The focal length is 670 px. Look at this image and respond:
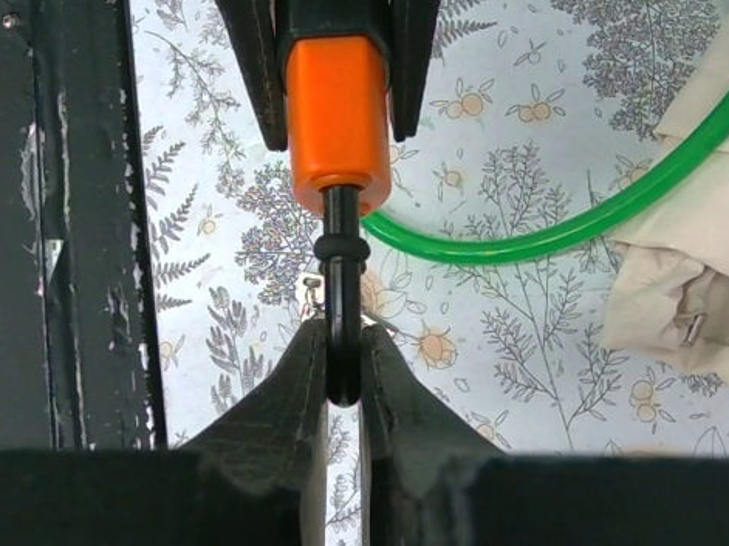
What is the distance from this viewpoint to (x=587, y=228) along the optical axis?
12.24 inches

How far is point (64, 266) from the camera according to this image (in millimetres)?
393

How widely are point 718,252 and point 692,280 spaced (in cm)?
2.0

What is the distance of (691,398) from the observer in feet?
1.032

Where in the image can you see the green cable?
(557,235)

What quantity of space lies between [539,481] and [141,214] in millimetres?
387

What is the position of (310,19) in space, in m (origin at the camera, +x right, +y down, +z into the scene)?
(-0.010, -0.046, 0.120)

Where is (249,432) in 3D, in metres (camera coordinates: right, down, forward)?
(-0.015, 0.020, 0.086)

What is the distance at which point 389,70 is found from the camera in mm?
136

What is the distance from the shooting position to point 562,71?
35.5 centimetres

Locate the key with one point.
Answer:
[313, 294]

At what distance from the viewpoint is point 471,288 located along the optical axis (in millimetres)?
345

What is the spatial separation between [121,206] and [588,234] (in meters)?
0.263

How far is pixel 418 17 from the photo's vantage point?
0.420ft

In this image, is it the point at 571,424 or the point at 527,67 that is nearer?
the point at 571,424

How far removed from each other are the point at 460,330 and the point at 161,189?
19.2 cm

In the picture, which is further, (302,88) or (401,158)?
(401,158)

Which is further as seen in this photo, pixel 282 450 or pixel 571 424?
pixel 571 424

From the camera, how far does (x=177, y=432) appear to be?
36.2 cm
